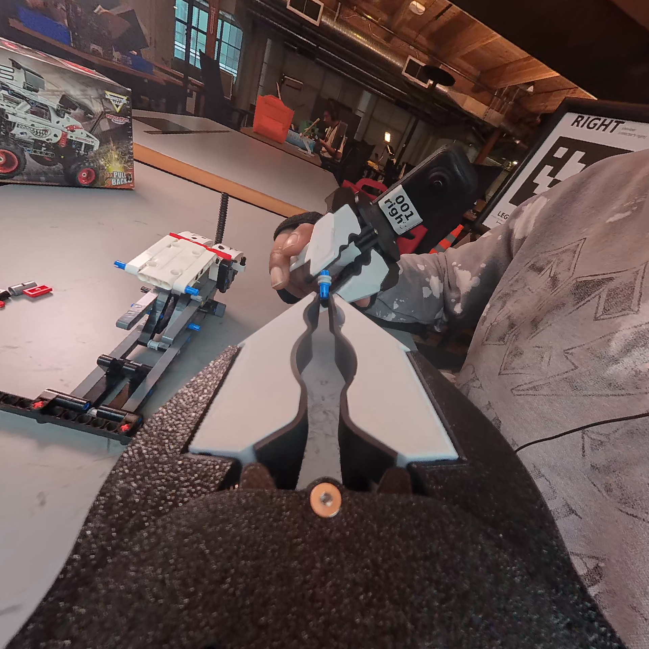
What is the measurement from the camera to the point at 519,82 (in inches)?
170.05

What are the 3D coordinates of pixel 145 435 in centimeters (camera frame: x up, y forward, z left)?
(-2.7, 6.7, 4.4)

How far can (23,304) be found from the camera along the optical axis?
8.81 inches

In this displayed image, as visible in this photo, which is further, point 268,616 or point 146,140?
point 146,140

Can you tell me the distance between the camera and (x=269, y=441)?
0.066m

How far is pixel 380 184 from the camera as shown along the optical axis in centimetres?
132.6

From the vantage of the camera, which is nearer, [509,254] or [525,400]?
[525,400]

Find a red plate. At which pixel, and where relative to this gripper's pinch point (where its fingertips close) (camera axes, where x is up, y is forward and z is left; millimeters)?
(37, 290), offset (15, 82, 247)

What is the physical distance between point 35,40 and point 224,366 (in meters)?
3.418

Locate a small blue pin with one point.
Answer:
(324, 283)

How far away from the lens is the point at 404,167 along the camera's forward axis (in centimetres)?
465.1

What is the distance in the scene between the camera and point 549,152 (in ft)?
2.039

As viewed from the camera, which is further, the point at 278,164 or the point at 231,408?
the point at 278,164

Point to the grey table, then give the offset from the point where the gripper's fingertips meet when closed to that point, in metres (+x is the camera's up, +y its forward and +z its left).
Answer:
[70, 228], offset (0.100, 0.172, 0.303)

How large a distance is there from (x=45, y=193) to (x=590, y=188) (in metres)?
0.653

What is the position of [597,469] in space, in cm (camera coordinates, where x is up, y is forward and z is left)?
(-9.9, 18.6, -18.6)

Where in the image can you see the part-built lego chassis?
(168, 316)

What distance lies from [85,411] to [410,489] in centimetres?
20.2

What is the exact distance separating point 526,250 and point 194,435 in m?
0.375

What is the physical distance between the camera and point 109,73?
2.426 m

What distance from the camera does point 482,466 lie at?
0.201 feet
